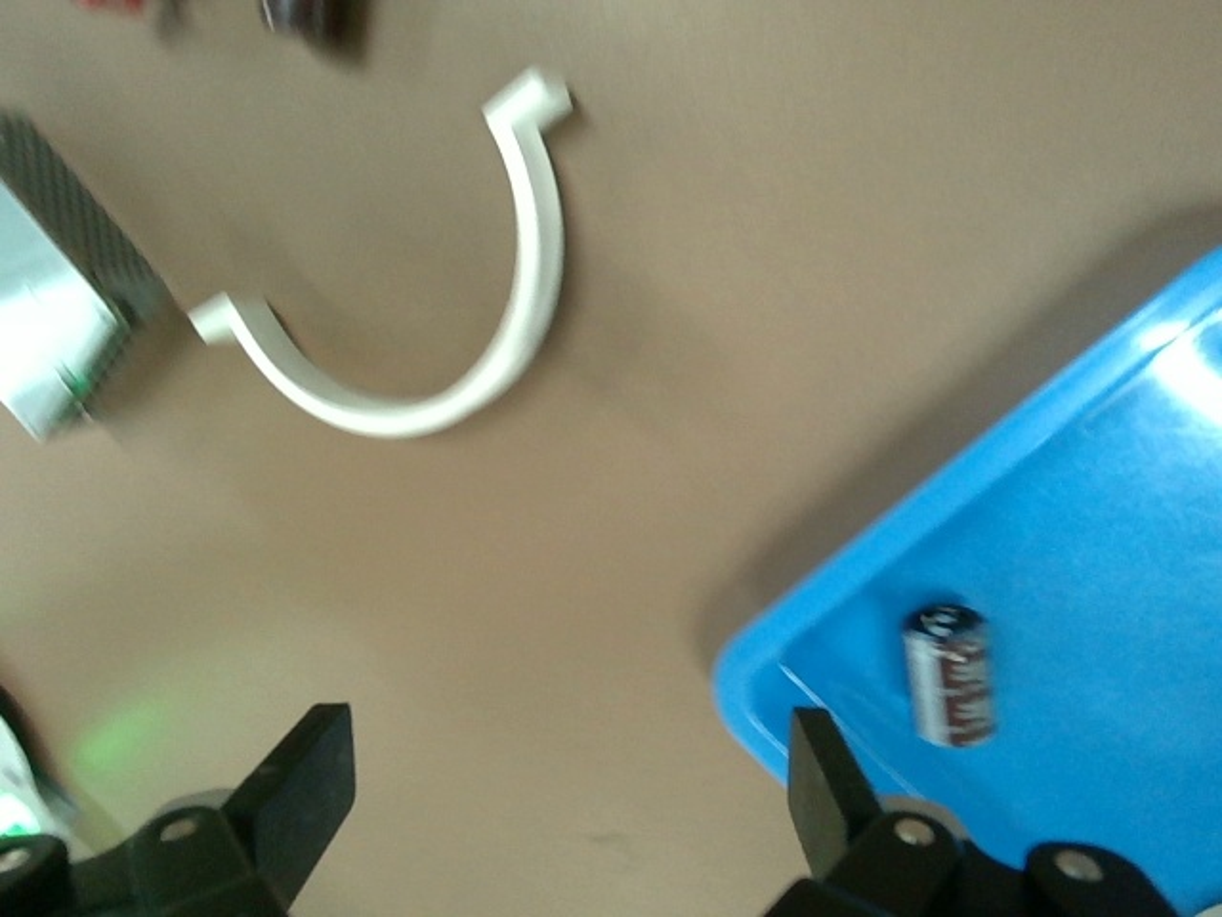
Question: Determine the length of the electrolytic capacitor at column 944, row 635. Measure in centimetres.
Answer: 5.5 centimetres

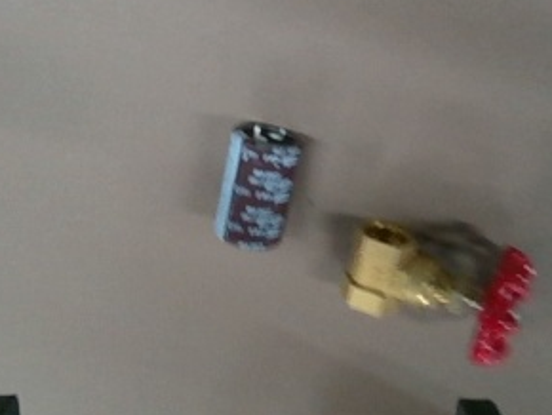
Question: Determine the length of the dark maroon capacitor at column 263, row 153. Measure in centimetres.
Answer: 5.3 centimetres

